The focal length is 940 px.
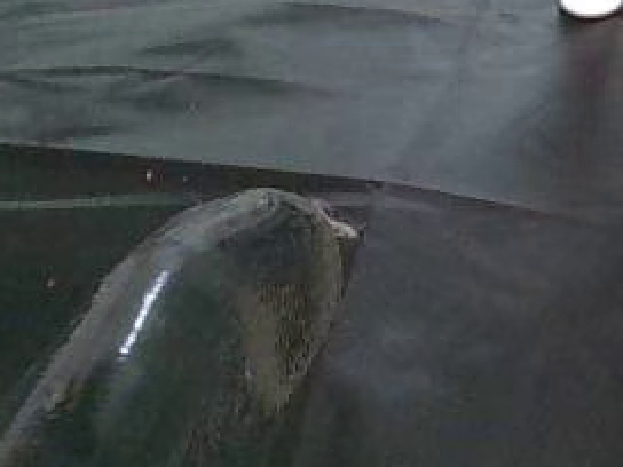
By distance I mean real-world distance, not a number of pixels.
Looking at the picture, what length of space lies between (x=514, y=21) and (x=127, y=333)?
1.068 ft

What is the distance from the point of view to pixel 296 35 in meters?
0.391

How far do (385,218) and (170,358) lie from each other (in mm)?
233

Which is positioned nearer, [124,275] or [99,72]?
[124,275]

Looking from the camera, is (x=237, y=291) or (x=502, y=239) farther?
(x=502, y=239)

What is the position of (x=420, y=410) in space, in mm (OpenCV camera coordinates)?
(29, 46, 245)

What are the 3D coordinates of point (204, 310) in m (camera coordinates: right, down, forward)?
(-0.008, 0.006, 0.076)

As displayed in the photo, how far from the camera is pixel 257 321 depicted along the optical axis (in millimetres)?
82

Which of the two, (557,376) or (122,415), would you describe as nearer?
(122,415)

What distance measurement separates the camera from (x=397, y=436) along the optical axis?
0.789ft

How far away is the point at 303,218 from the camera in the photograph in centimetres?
9.8

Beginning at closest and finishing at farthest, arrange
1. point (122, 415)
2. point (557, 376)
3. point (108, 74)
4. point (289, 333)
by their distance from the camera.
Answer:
point (122, 415)
point (289, 333)
point (557, 376)
point (108, 74)

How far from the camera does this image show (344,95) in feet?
1.163

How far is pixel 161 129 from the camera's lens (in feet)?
1.176

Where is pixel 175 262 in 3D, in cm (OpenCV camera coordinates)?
(-1.1, 0.2, 8.0)

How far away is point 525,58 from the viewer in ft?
1.144

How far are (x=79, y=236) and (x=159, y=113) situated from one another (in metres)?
0.067

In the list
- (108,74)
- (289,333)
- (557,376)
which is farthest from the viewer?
(108,74)

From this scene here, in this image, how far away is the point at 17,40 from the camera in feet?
1.411

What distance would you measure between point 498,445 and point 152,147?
177mm

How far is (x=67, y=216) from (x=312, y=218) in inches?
9.60

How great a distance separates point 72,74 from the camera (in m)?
0.399
